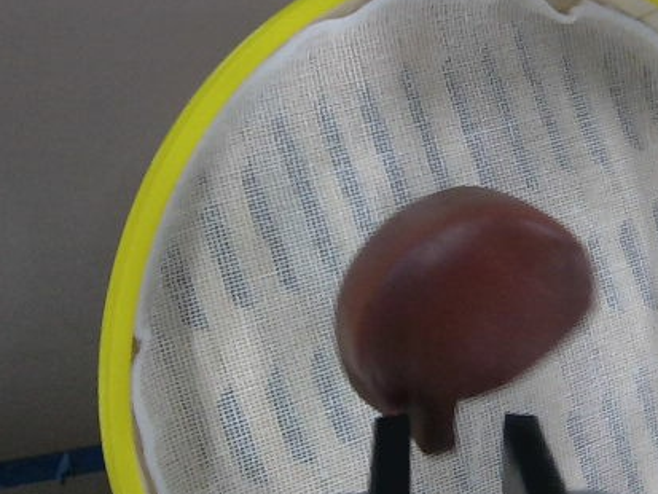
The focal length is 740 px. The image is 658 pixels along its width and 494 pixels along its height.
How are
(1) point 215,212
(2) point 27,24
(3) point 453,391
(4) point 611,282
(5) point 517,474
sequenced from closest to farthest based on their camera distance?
(5) point 517,474
(3) point 453,391
(1) point 215,212
(4) point 611,282
(2) point 27,24

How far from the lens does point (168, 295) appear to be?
210mm

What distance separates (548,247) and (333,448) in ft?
0.30

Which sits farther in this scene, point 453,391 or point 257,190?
point 257,190

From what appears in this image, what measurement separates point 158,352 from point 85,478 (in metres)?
0.12

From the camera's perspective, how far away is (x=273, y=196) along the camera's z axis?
220 millimetres

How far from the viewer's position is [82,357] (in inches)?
11.72

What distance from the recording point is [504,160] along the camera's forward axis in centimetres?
23.3

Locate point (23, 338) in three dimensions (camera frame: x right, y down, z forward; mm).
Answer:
(-115, 34, 294)

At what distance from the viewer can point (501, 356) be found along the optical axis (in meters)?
0.18

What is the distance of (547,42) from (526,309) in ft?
0.33

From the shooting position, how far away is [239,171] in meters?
0.21

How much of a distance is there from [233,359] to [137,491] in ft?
0.15

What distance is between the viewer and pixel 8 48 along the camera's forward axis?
28.8cm

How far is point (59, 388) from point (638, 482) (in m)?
0.21

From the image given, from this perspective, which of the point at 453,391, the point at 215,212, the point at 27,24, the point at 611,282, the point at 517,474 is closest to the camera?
the point at 517,474

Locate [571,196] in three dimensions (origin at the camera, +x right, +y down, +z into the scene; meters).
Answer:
(0.080, -0.016, 0.238)

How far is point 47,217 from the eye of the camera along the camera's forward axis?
0.962 feet

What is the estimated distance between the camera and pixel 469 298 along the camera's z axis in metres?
0.18

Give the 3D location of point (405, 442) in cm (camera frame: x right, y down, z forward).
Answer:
(1.5, 3.8, 14.8)

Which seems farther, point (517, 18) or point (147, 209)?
point (517, 18)

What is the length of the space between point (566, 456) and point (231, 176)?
0.14m

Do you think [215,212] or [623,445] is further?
[623,445]
